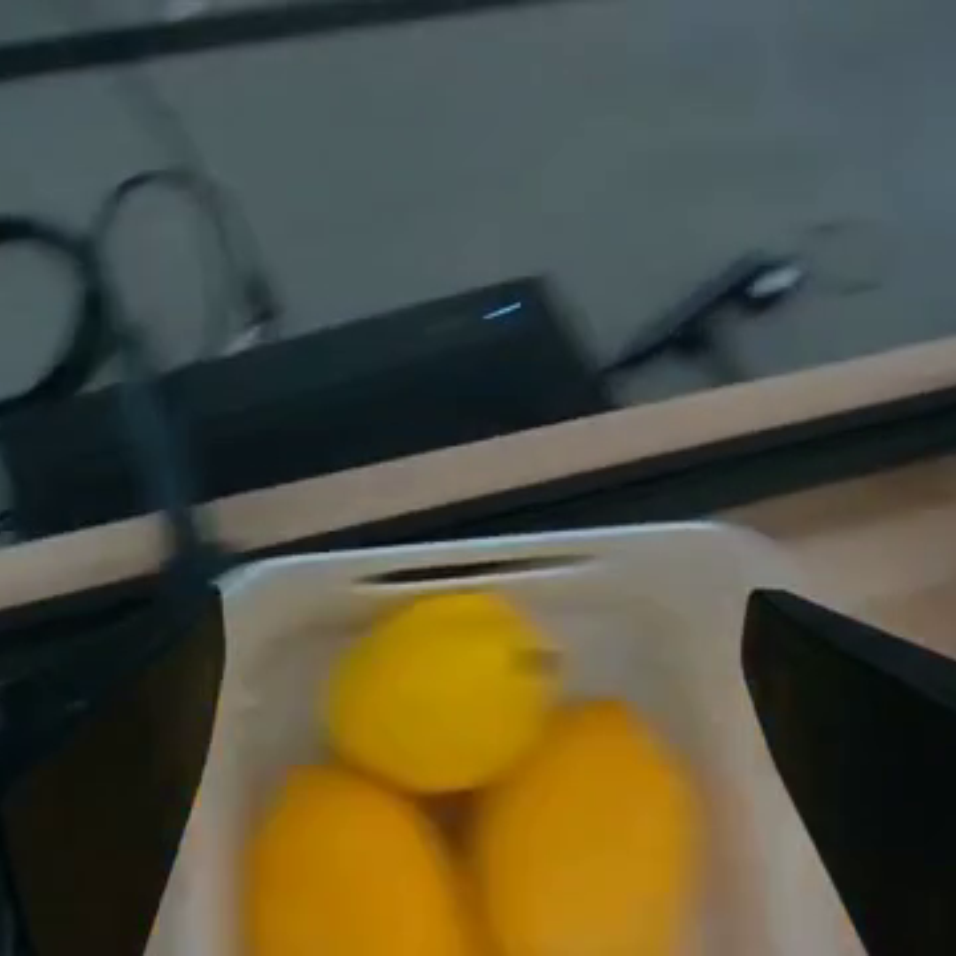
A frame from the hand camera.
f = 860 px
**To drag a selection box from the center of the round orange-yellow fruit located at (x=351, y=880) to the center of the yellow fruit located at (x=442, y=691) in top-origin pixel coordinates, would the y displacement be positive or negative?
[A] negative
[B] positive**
A

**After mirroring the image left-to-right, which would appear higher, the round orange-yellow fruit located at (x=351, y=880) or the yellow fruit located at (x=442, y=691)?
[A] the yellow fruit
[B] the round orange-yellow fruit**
A

